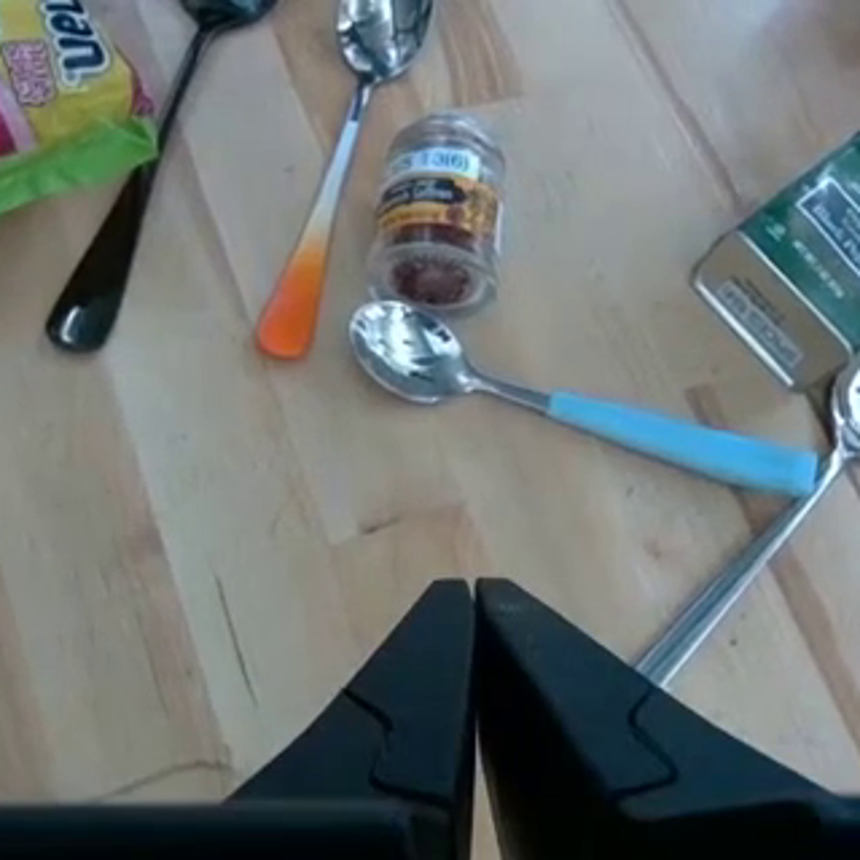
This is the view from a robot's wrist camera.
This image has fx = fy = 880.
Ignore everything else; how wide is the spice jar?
Close to 3.7 cm.

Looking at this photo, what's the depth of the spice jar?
It's roughly 25.7 cm from the lens.

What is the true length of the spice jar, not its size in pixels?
around 6.0 cm

